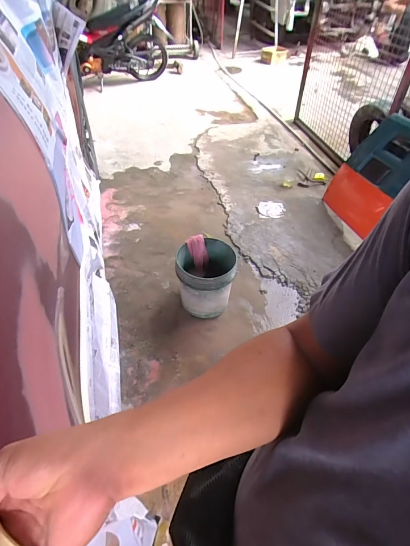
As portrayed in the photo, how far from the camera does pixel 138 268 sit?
210.2 centimetres

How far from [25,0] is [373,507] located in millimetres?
1602

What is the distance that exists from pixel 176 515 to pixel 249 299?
1590mm

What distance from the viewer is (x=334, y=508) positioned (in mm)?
243

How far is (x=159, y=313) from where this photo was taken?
1849mm

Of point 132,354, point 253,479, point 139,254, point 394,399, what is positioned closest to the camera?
point 394,399

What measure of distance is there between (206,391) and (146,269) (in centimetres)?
187.1

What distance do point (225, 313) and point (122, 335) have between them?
1.873 feet

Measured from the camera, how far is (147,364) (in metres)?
1.579

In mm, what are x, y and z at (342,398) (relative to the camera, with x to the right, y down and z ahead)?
(105, 96, 253)

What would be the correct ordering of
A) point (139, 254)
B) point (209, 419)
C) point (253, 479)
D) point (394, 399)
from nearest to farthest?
point (394, 399), point (209, 419), point (253, 479), point (139, 254)

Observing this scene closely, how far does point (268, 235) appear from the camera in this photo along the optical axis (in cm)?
243.3

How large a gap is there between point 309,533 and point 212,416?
0.108 metres

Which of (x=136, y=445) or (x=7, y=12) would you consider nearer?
(x=136, y=445)

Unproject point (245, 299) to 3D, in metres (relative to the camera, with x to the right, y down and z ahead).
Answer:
(0.233, 0.157, 1.922)

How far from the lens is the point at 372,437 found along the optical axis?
8.53 inches

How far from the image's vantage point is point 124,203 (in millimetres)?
2674

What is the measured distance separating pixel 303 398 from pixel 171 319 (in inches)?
61.59

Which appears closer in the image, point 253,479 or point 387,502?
point 387,502

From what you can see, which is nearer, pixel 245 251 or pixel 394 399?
pixel 394 399

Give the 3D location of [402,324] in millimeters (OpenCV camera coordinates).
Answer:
(126, 33, 211)

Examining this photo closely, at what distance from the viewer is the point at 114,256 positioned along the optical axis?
86.36 inches

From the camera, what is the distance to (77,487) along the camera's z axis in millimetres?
232
